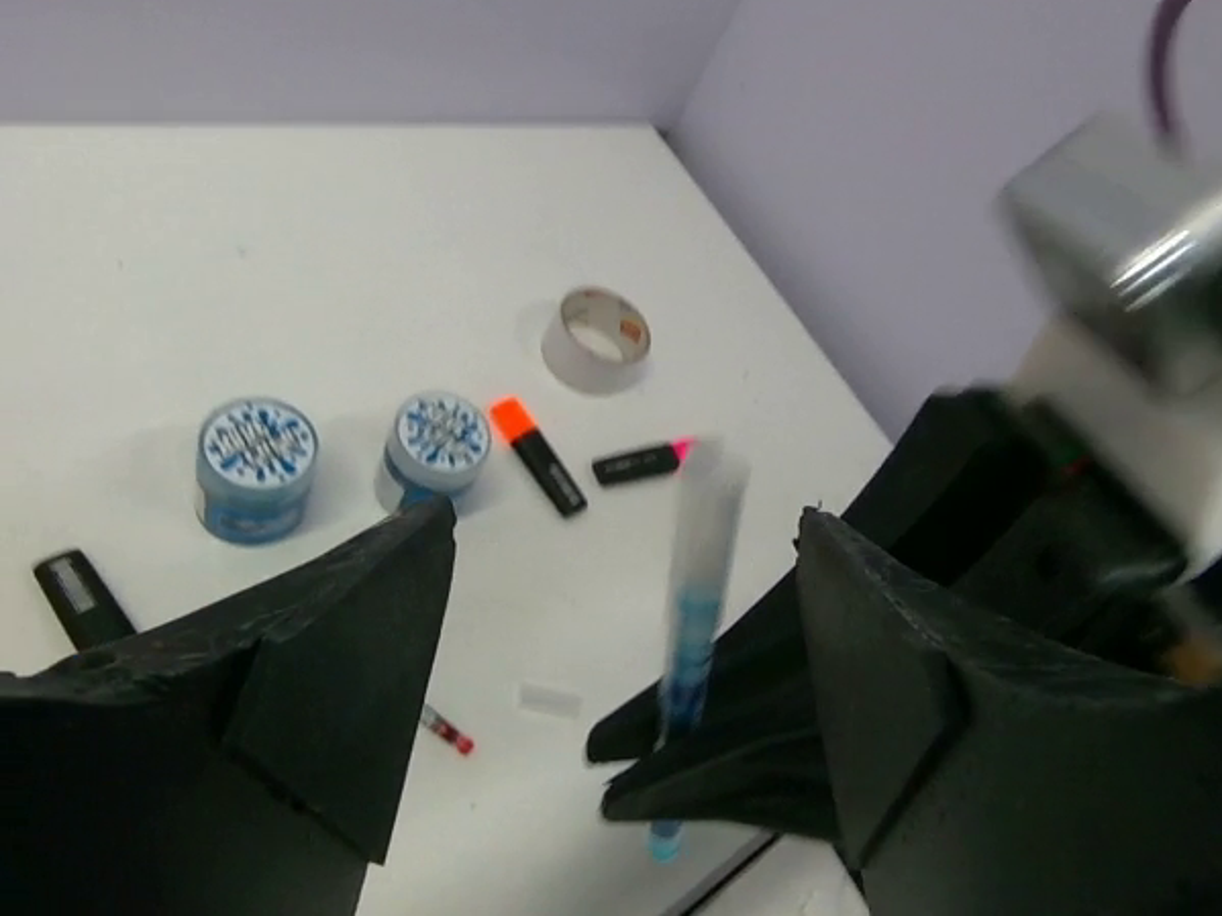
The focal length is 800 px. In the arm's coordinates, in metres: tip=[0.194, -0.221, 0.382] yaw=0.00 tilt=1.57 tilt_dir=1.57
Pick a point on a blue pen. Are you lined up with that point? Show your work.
Blue pen: at (700, 560)
Going straight down, the gripper lands at: (312, 876)
Offset right in the image ≈ 0.013 m
Offset up in the image ≈ -0.008 m (measured parallel to the ground, though from here the point appears above the landing spot)
Image right, in the arm's axes = (cos(yaw), sin(yaw)) = (cos(0.00), sin(0.00)) = (1.000, 0.000)
Image up, in the arm's axes = (-sin(yaw), cos(yaw)) = (0.000, 1.000)
Move = offset right × image right + offset up × image up = 0.013 × (1.000, 0.000) + (-0.008) × (0.000, 1.000) = (0.013, -0.008) m
Goal = tip + move = (0.194, -0.221) + (0.013, -0.008) = (0.207, -0.229) m
Distance to move = √(0.013² + (-0.008)²) = 0.015 m
Lined up (within 0.02 m)? 0.015 < 0.02, so yes
